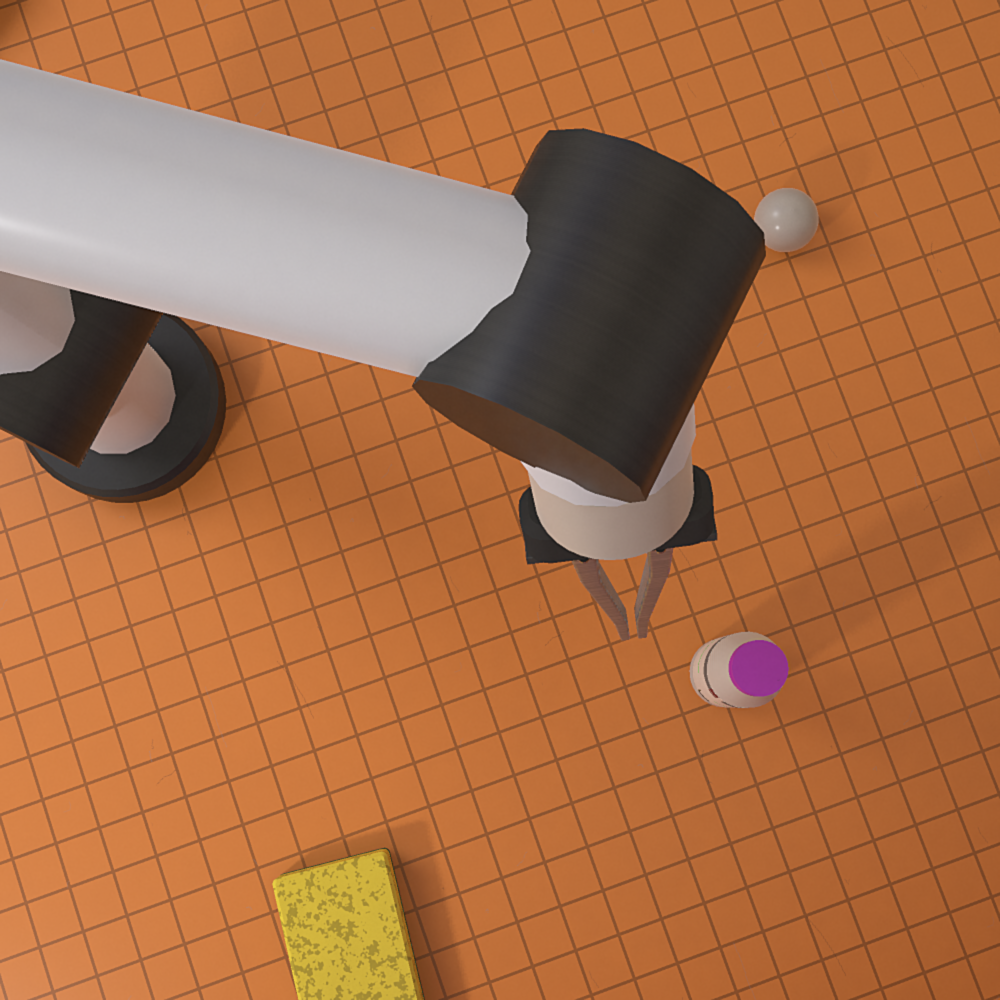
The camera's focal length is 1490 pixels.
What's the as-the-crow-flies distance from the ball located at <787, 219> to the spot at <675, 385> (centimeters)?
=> 44.0 centimeters
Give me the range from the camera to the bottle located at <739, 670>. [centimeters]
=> 79.5 centimeters
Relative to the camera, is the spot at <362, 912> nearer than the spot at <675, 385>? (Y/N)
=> N
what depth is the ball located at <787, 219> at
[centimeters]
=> 92.0 centimeters
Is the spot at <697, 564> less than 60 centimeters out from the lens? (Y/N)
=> N
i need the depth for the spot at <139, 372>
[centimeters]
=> 82.0 centimeters
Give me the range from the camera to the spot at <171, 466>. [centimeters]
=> 90.1 centimeters
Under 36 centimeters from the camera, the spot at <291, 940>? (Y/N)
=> N
